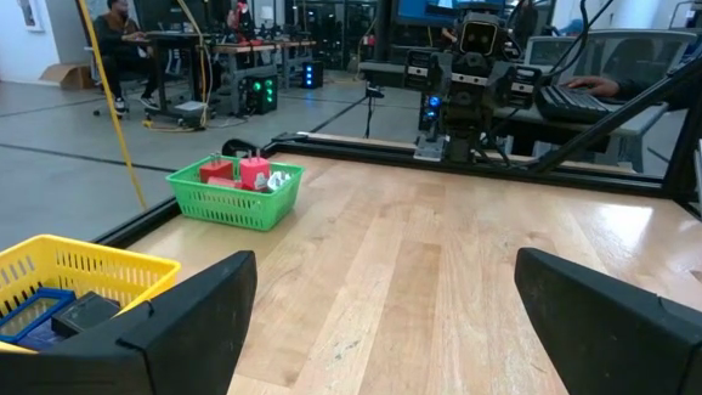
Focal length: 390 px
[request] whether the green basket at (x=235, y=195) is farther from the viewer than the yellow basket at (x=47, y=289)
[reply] Yes
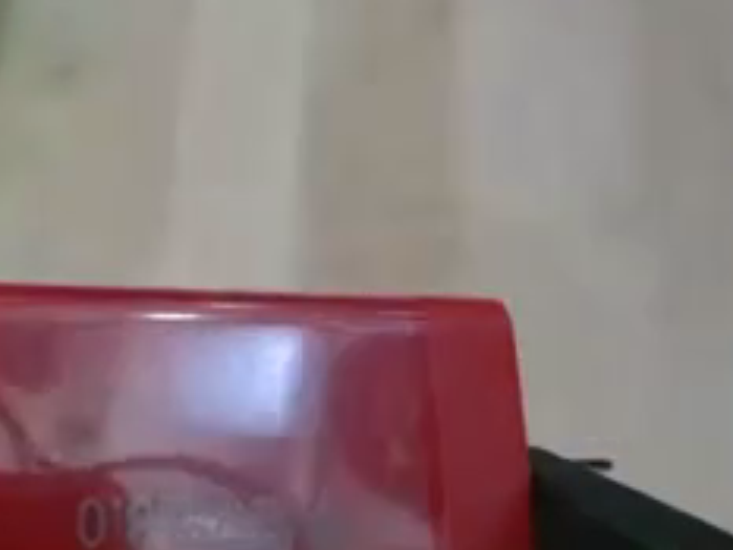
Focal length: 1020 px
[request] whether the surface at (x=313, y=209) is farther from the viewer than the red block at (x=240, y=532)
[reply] Yes
